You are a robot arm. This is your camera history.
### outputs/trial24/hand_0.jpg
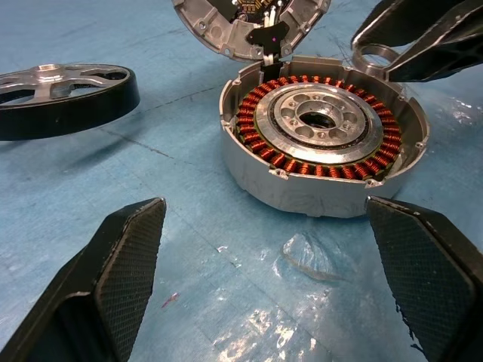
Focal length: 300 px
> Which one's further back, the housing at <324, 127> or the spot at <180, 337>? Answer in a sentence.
The housing at <324, 127> is more distant.
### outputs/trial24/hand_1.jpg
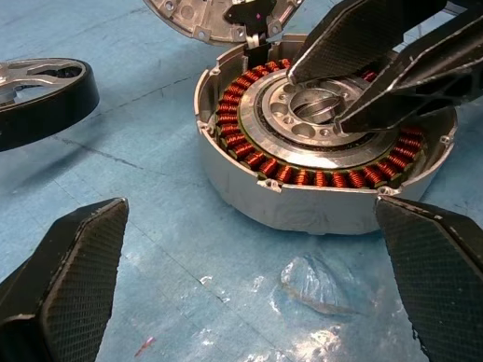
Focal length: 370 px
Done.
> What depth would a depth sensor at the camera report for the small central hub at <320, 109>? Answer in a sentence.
The camera is 14.5 cm from the small central hub at <320, 109>.
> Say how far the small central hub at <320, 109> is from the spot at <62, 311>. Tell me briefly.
Best guess: 11.6 cm.
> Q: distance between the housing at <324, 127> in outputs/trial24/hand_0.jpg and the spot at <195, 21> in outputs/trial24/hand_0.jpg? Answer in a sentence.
I'd say 8.5 cm.
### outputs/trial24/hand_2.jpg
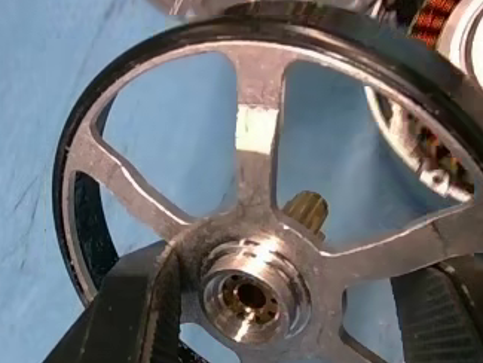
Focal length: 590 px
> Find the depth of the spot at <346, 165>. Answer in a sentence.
I'd estimate 17.7 cm.
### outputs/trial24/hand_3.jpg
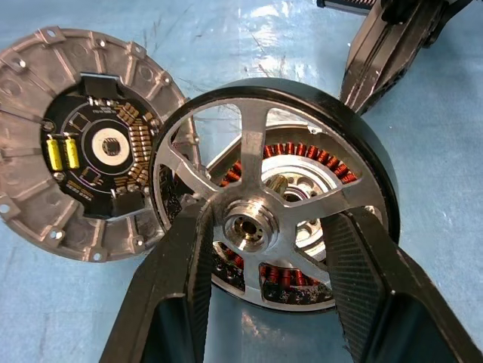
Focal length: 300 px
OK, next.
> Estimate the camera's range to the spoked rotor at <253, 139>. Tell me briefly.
Estimated at 8.9 cm.
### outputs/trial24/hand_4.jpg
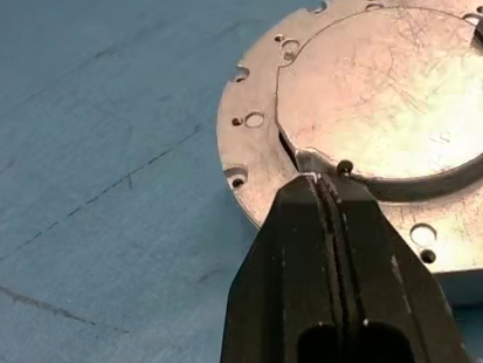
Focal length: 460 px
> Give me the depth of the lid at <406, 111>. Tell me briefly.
Roughly 10.8 cm from the viewpoint.
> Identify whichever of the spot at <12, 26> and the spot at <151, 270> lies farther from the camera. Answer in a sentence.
The spot at <12, 26> is more distant.
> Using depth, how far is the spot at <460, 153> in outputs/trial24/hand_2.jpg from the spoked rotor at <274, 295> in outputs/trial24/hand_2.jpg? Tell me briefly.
approx 3.6 cm
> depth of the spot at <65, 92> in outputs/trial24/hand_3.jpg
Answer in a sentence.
I'd say 10.9 cm.
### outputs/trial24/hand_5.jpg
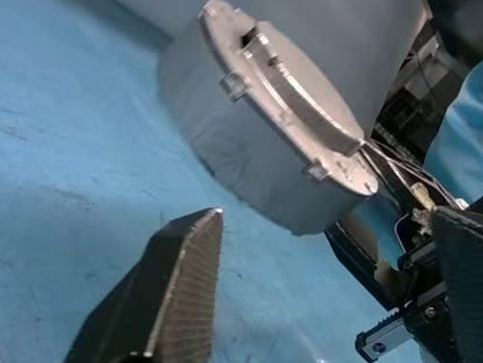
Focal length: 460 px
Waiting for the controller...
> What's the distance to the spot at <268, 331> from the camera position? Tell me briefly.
Maybe 26.0 cm.
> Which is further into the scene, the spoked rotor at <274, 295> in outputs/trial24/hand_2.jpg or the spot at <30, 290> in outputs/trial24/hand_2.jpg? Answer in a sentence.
I'd go with the spot at <30, 290> in outputs/trial24/hand_2.jpg.
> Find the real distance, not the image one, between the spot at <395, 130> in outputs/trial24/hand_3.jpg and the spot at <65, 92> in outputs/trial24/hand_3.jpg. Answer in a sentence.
It's about 18.1 cm.
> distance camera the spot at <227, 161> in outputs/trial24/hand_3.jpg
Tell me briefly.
Somewhere near 15.6 cm.
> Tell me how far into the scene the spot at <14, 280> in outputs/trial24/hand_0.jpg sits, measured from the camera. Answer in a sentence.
The depth is 11.8 cm.
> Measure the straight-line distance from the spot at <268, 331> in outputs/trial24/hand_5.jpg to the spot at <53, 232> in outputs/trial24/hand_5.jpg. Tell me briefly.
Around 12.7 cm, point to point.
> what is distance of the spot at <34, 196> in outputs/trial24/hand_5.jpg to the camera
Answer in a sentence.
It's roughly 22.4 cm from the lens.
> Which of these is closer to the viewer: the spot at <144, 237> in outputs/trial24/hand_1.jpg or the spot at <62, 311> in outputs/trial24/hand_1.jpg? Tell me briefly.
Closer: the spot at <62, 311> in outputs/trial24/hand_1.jpg
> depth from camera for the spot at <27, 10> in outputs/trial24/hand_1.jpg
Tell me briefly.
Close to 26.0 cm.
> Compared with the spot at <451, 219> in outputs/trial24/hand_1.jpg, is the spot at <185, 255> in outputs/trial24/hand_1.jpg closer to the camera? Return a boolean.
false
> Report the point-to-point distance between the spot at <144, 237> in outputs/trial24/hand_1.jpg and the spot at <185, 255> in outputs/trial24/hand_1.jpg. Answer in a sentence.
The distance is about 1.8 cm.
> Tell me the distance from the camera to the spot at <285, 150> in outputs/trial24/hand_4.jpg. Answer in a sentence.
Its depth is about 11.8 cm.
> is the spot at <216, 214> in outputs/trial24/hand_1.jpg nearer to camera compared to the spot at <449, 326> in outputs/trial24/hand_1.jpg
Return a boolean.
false
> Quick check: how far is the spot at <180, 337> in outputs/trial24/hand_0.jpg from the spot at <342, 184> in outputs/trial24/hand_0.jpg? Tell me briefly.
roughly 8.2 cm
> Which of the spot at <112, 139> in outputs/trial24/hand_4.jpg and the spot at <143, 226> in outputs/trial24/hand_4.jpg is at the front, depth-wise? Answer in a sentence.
The spot at <143, 226> in outputs/trial24/hand_4.jpg is closer.
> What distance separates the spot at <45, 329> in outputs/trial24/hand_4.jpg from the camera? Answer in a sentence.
I'd estimate 14.4 cm.
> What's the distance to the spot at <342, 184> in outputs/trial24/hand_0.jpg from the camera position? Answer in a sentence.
It's 11.3 cm away.
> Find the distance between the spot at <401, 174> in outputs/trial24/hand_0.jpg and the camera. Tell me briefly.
Approximately 11.7 cm.
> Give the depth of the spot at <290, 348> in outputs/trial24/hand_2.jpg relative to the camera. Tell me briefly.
Depth: 10.2 cm.
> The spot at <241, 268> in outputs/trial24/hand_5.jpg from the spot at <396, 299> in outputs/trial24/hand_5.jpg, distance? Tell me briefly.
Roughly 12.1 cm in a straight line.
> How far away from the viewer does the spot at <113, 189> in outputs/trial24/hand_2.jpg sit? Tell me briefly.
Around 10.4 cm.
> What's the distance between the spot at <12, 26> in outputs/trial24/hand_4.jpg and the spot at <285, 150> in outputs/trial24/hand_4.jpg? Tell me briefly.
Close to 25.0 cm.
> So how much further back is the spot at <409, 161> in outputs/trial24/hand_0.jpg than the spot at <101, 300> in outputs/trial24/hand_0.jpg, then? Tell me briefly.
Roughly 6.8 cm.
